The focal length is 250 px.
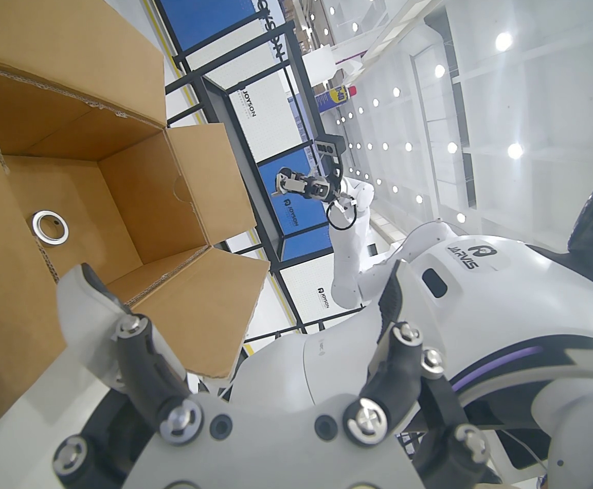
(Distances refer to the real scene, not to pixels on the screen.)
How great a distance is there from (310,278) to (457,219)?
3.71 meters

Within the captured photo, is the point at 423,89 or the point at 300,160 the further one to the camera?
the point at 423,89

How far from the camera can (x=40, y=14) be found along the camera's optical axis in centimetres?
18.3

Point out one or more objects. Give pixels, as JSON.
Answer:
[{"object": "ring", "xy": [50, 228]}]

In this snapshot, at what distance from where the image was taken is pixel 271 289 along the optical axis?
351.6 cm

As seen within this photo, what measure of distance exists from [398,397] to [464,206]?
6.08 m

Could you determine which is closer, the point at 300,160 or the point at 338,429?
the point at 338,429

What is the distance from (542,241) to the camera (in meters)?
4.04

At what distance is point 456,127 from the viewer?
4.59 metres

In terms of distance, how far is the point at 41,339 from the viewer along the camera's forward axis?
5.19 inches

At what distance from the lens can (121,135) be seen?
0.38 m

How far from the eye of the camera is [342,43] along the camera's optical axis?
4671mm

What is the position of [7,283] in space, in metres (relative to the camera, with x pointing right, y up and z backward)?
(-0.178, -0.024, -0.126)

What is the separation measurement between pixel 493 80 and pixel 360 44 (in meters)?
2.39

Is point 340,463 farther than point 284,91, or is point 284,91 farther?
point 284,91

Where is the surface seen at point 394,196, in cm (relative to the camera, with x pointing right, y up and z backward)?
(247.3, 122.3, -644.1)

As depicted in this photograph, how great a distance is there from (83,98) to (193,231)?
25.7cm

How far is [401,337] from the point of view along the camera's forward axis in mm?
80
